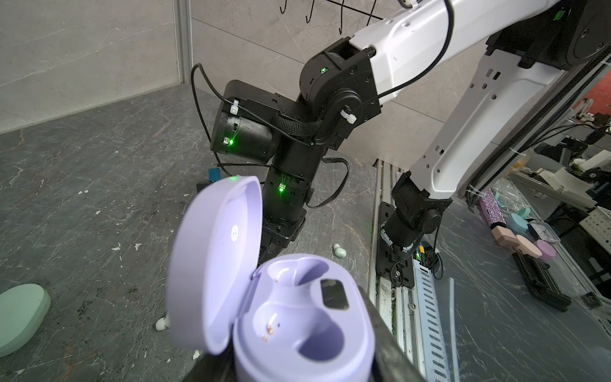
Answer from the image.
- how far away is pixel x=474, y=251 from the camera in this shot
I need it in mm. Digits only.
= 510
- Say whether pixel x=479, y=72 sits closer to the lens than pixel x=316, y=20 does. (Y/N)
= Y
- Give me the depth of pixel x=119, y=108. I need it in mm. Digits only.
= 536
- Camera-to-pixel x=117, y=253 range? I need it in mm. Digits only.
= 299
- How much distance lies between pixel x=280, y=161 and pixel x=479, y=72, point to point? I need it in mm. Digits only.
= 280
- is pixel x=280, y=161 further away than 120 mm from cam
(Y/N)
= Y
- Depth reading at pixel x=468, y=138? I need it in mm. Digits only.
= 295
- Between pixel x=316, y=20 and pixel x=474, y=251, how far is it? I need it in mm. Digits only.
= 677
